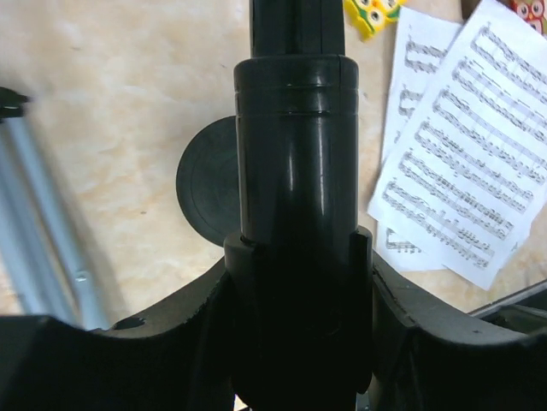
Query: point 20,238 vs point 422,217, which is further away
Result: point 422,217
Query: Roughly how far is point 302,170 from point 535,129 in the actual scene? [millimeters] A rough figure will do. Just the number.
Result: 473
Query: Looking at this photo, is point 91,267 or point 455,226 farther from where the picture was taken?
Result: point 455,226
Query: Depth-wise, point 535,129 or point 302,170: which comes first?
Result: point 302,170
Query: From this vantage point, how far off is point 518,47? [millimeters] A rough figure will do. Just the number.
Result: 418
